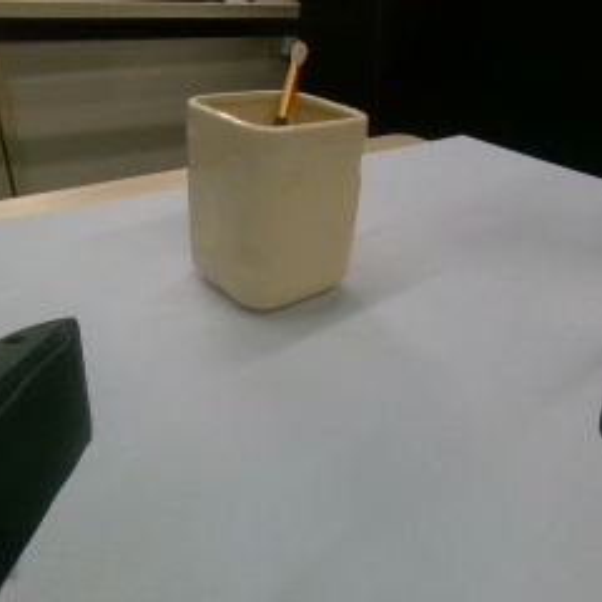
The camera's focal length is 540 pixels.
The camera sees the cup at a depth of 10.8 inches.
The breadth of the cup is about 3.8 inches.
